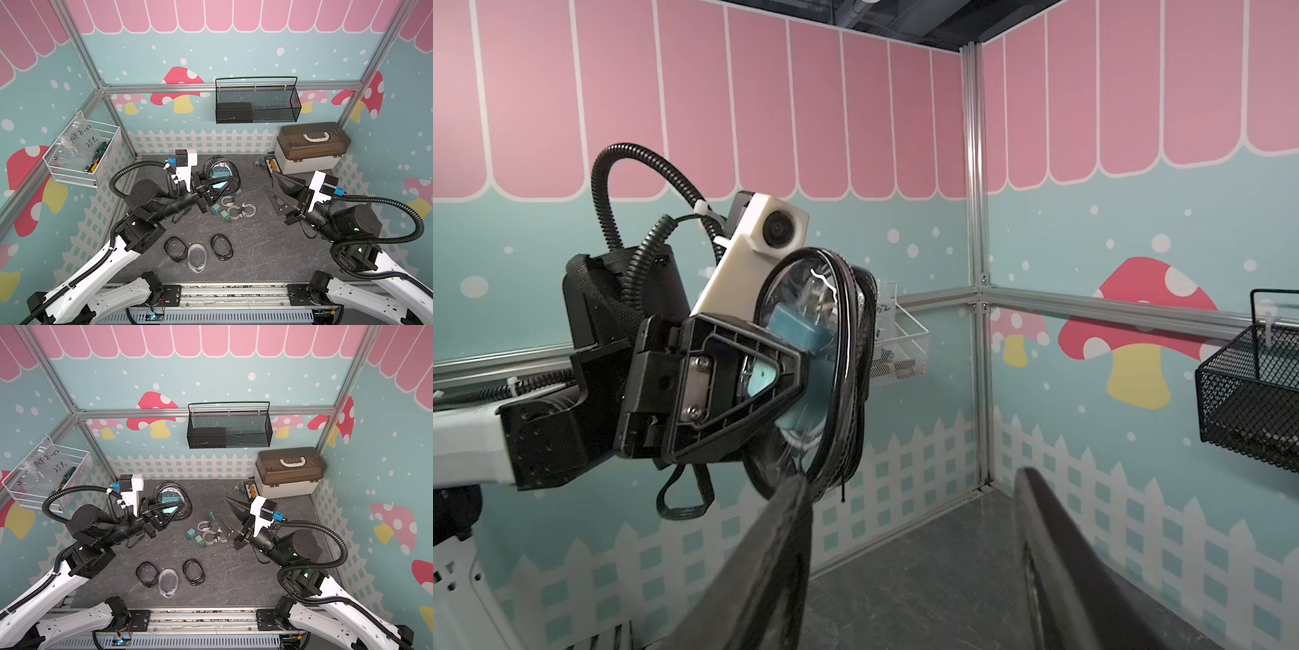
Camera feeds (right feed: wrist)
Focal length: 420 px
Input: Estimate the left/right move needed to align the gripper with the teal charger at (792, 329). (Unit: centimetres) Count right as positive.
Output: -5.2
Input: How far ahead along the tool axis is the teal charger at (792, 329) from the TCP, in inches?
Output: 3.7
